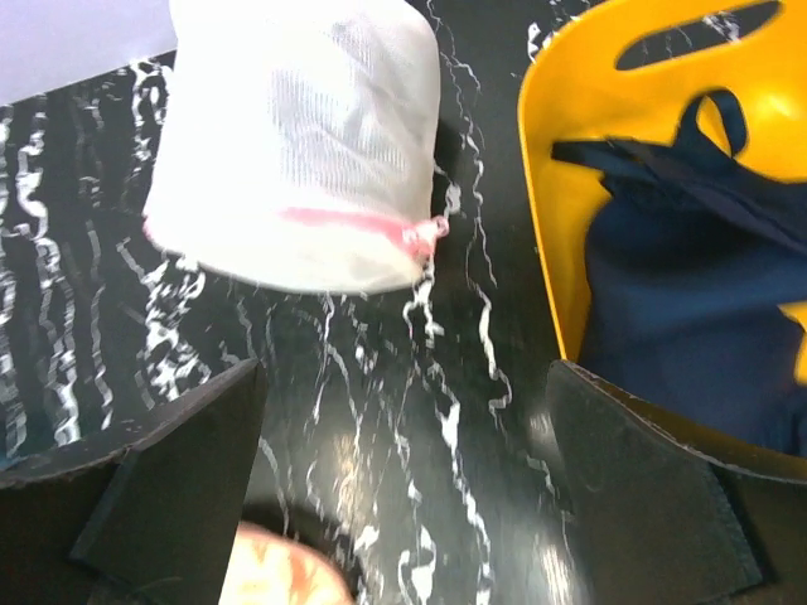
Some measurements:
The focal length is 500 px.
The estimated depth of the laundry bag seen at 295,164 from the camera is 23 centimetres.
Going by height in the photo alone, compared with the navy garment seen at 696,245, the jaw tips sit lower.
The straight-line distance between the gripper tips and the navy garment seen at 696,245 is 22 centimetres.
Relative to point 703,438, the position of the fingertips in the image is higher.
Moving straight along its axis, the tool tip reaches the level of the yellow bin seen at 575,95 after 19 centimetres.
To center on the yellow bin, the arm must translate right.
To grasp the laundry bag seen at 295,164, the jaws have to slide left.
